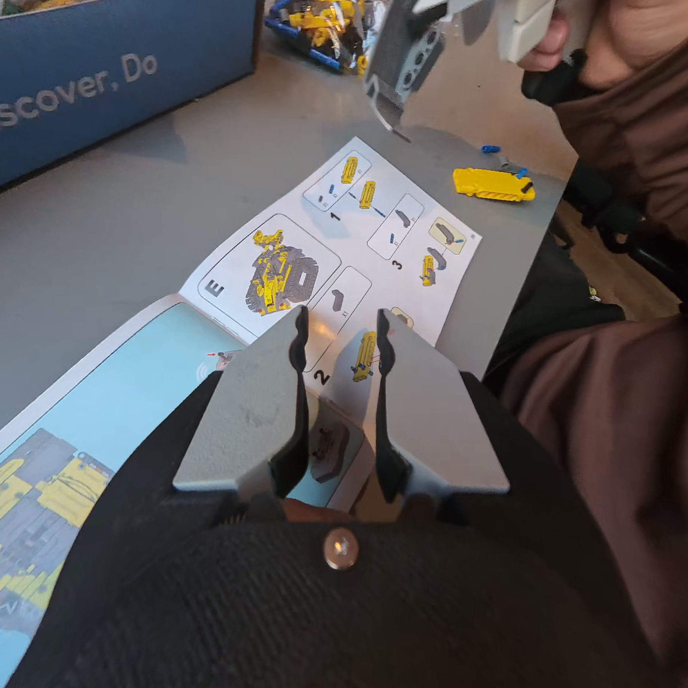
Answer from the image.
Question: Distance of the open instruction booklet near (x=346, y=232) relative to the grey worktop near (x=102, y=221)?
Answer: A string stretched from the grey worktop near (x=102, y=221) to the open instruction booklet near (x=346, y=232) would measure 0.128 metres.

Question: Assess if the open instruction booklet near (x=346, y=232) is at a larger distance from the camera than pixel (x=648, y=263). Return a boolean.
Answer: False

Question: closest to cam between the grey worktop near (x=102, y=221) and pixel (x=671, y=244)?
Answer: Checking the grey worktop near (x=102, y=221) against pixel (x=671, y=244), the one with less depth is the grey worktop near (x=102, y=221).

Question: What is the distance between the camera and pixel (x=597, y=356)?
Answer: Pixel (x=597, y=356) is at a depth of 0.243 metres.

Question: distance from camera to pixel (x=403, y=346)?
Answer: From where the picture was taken, pixel (x=403, y=346) is about 0.105 metres away.

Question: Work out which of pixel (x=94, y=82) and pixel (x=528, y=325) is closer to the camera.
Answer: Between pixel (x=94, y=82) and pixel (x=528, y=325), the one that comes first in depth is pixel (x=94, y=82).

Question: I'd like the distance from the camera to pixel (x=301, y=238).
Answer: From where the picture was taken, pixel (x=301, y=238) is about 0.176 metres away.

